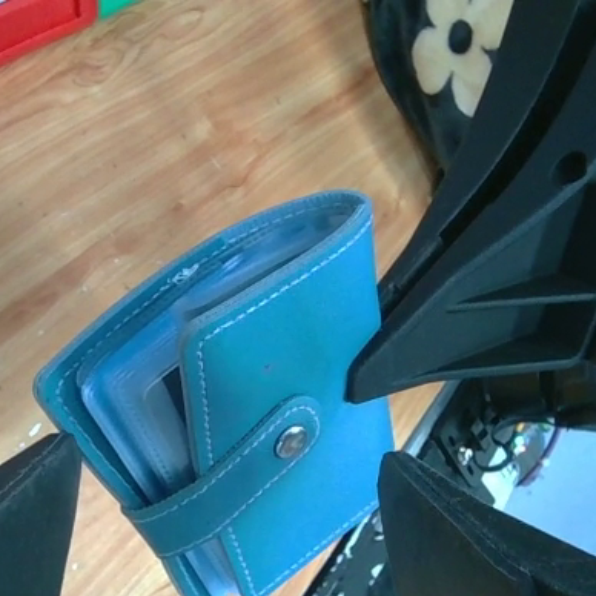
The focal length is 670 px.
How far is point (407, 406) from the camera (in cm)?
55.4
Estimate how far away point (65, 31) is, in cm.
37.3
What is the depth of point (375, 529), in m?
0.513
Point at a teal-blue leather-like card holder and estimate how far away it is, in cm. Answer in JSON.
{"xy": [195, 384], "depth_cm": 13.9}
